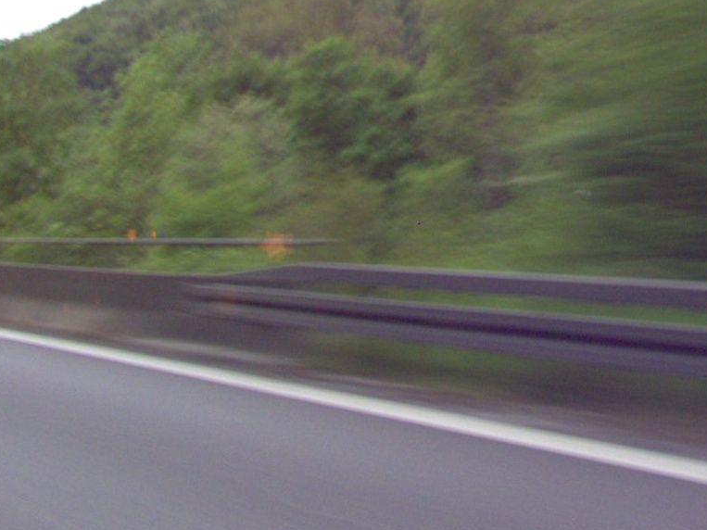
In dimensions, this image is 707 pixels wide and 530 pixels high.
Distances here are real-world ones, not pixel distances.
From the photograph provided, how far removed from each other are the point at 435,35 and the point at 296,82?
322 inches

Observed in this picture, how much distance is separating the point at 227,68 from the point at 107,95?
44.3ft

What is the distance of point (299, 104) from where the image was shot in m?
46.7

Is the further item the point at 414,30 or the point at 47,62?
the point at 414,30

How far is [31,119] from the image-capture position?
5132 cm

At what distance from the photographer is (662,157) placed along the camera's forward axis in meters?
9.32

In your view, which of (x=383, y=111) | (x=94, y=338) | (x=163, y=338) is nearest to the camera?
(x=163, y=338)

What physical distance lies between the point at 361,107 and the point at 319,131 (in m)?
4.66

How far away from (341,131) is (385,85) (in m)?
7.23

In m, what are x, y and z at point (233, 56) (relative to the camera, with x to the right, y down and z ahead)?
(-6.55, -11.51, 53.92)

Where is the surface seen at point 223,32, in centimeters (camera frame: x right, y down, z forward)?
(-766, -1385, 5819)

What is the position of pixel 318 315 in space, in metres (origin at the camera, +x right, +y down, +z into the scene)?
(-0.28, 0.44, 8.60)

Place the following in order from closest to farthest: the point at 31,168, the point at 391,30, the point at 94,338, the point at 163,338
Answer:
the point at 163,338
the point at 94,338
the point at 31,168
the point at 391,30

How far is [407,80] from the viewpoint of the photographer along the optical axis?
54637mm

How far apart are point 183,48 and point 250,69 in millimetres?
3761

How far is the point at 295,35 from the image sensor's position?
2337 inches

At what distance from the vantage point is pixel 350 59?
154 feet

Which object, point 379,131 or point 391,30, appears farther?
point 391,30

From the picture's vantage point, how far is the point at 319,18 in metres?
62.6

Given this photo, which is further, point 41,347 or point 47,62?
point 47,62

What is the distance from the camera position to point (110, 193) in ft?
151

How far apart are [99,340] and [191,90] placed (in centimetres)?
4456

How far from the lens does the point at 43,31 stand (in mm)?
58956
